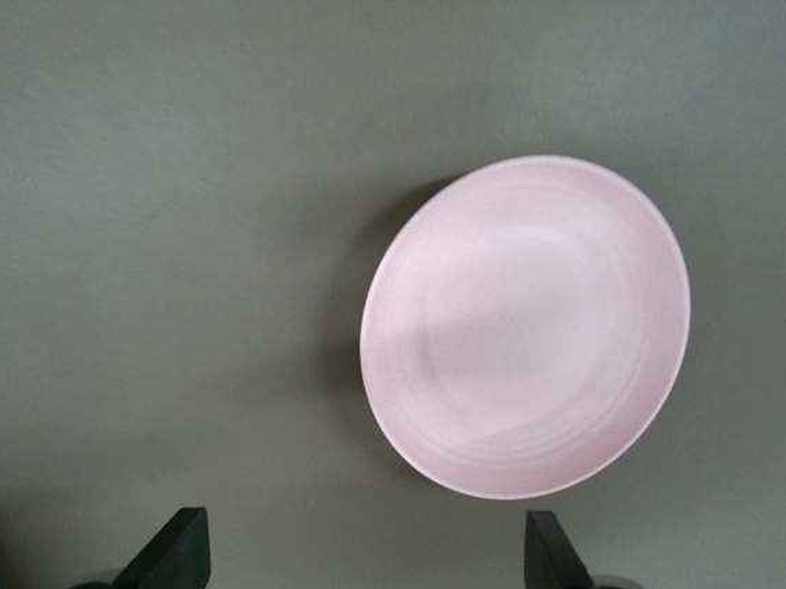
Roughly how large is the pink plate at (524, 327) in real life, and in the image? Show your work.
Real span ≈ 20.0 cm
Opposite edges: (399, 453), (650, 202)
Span in the image = √((650 - 399)² + (453 - 202)²) = 355 px
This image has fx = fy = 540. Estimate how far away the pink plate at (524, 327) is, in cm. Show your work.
Distance from the camera = focal length × real span / span in the image = 540 × 20.0 / 355 = 30.4 cm
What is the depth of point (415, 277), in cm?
30.6
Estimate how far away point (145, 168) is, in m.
0.272
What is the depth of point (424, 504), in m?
0.354
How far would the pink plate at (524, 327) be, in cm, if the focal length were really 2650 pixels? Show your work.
Distance from the camera = focal length × real span / span in the image = 2650 × 20.0 / 355 = 149.3 cm
